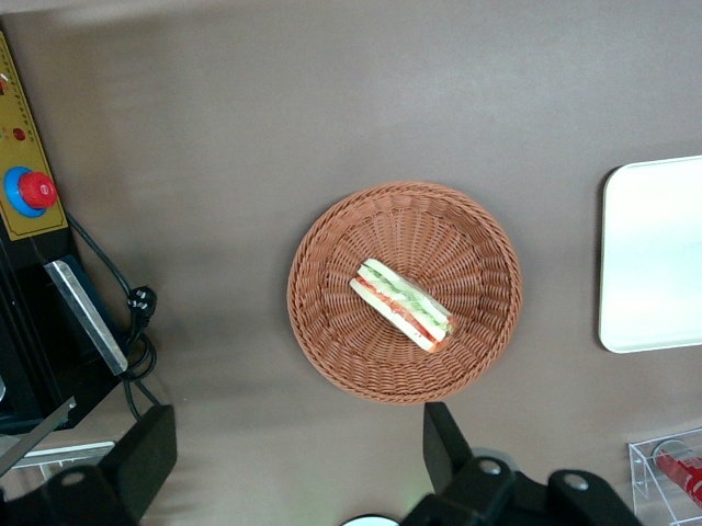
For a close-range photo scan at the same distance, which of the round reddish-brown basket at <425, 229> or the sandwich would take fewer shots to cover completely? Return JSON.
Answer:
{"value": "the sandwich"}
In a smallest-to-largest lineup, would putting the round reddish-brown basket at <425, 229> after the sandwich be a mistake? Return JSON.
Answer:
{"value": "no"}
